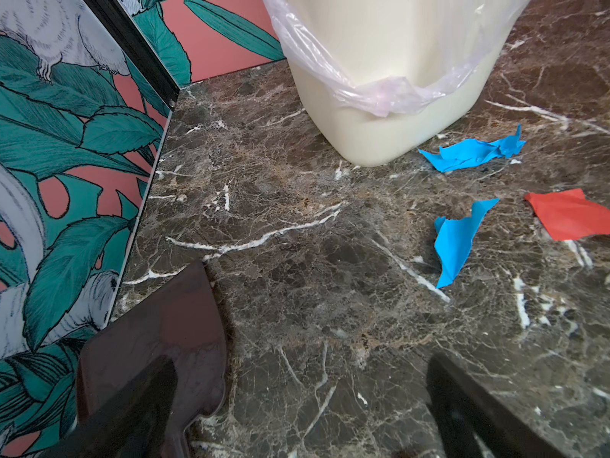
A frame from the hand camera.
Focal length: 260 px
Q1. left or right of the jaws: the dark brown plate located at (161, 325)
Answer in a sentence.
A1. Relative to my fingers, the dark brown plate located at (161, 325) is on my left.

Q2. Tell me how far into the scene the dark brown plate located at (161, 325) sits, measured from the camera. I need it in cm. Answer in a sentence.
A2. The dark brown plate located at (161, 325) has a depth from the camera of 28 centimetres.

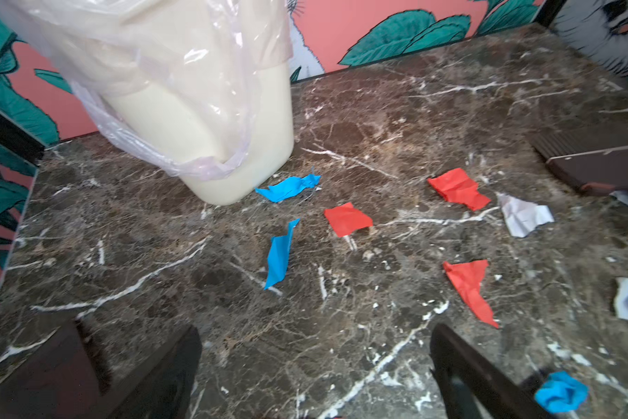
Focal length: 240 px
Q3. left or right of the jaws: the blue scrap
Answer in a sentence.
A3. Relative to my fingers, the blue scrap is on my left.

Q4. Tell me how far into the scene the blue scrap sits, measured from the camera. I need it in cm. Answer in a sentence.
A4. The blue scrap has a depth from the camera of 37 centimetres.

